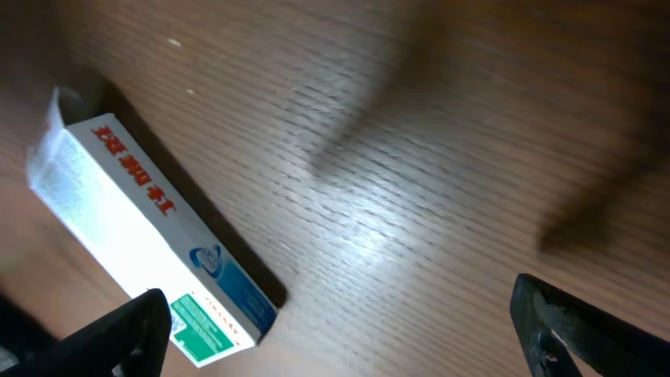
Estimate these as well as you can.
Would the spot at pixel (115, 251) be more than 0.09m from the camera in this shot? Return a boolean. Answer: True
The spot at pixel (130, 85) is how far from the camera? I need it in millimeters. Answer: 143mm.
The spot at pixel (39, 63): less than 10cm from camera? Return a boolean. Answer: False
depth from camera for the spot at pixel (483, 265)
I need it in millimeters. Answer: 114mm.
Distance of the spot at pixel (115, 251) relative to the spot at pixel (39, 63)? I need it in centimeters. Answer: 9.7cm.
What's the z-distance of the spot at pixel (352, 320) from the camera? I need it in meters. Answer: 0.152m.
